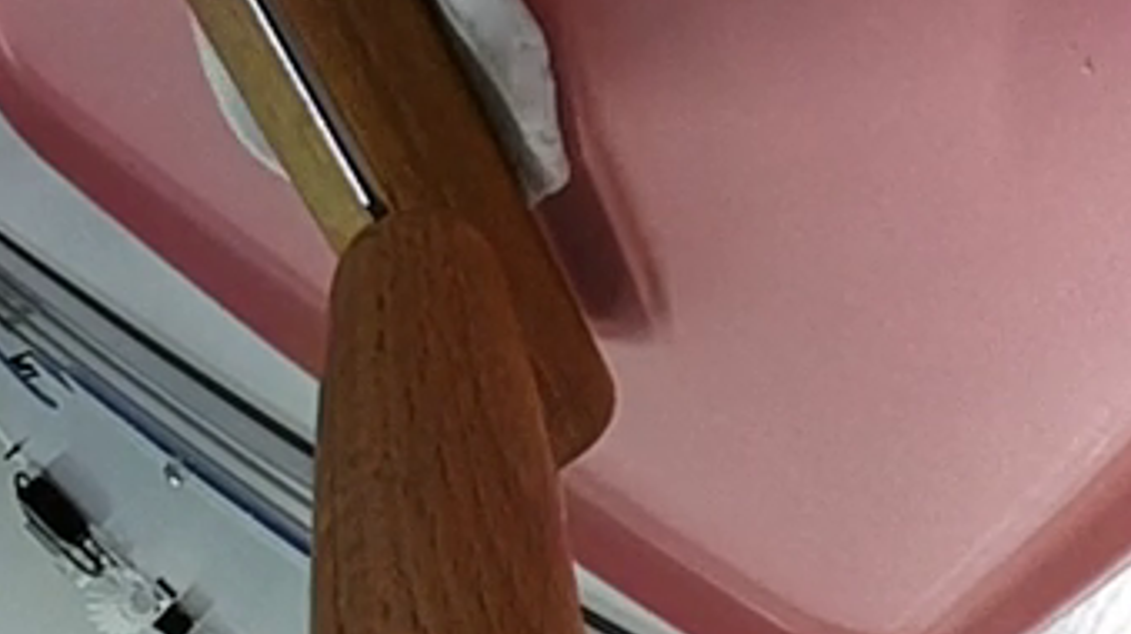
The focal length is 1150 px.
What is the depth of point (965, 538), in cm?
17.9
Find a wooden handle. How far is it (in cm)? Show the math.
Position in the image: (445, 572)
Edge pixels: (314, 577), (564, 554)
Size in the image = sqrt((564 - 314)^2 + (577 - 554)^2) = 251 px
True size: about 2.2 cm
Depth = focal length * true size / size in the image = 1150 * 2.2 / 251 = 10.1 cm
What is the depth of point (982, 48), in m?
0.121
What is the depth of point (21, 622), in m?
1.570
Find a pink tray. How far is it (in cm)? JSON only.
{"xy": [1045, 88], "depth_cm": 11.9}
